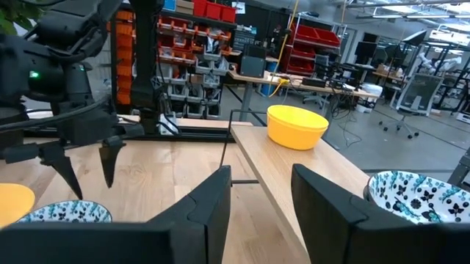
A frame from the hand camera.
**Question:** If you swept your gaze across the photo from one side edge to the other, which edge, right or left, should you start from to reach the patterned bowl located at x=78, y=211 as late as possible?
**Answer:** Right.

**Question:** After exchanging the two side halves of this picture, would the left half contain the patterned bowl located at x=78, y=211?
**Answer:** No.

